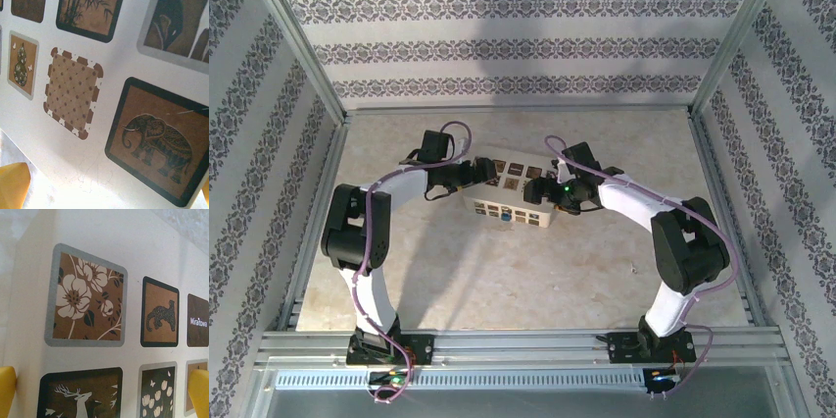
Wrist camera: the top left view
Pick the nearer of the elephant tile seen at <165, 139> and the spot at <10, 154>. elephant tile seen at <165, 139>
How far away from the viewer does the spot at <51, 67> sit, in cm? 9.4
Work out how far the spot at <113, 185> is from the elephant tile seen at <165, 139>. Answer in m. 0.033
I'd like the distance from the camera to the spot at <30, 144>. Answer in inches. 4.7
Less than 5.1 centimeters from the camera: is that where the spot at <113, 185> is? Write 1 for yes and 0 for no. 0
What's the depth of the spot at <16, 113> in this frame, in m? 0.128
